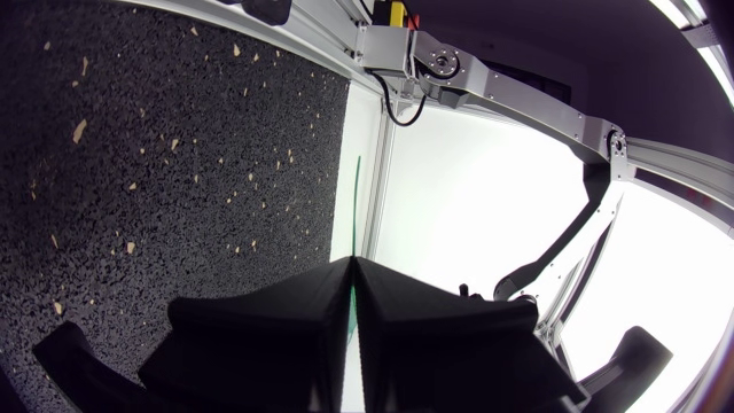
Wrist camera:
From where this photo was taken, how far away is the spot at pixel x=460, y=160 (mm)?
The spot at pixel x=460, y=160 sits about 694 mm away.
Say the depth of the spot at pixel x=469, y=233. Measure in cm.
It's roughly 73.6 cm from the lens.
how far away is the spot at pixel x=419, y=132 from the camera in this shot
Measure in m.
Approximately 0.708 m.
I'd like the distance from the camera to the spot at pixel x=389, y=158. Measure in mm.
718 mm.
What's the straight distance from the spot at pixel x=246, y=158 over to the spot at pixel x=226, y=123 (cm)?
3.4 cm
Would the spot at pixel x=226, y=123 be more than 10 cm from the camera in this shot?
yes
